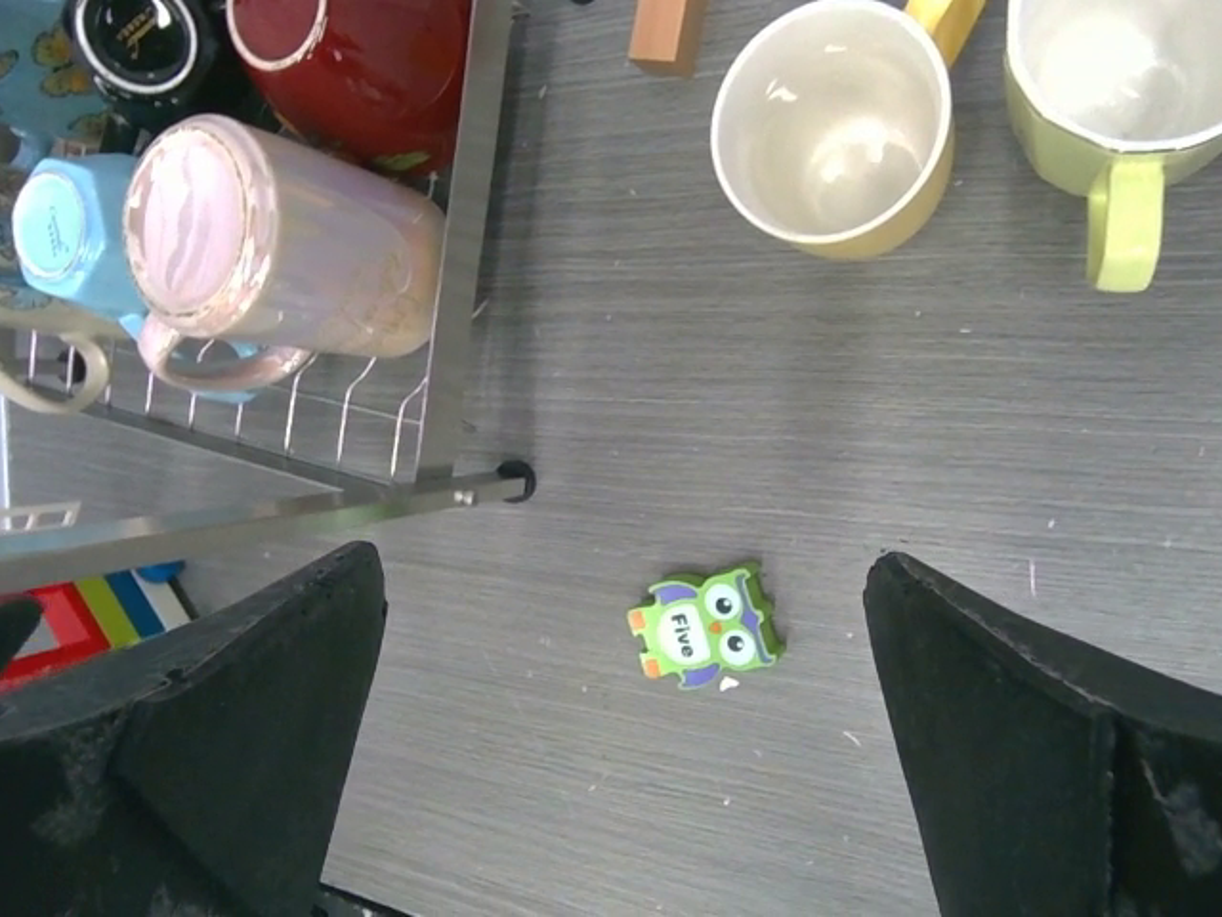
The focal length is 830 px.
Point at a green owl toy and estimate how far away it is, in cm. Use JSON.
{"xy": [707, 635], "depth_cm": 40.5}
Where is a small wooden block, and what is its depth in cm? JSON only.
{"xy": [657, 46], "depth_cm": 38.1}
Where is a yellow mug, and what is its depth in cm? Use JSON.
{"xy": [831, 115], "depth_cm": 35.9}
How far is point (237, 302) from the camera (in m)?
0.311
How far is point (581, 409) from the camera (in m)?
0.442
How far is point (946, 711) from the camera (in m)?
0.113
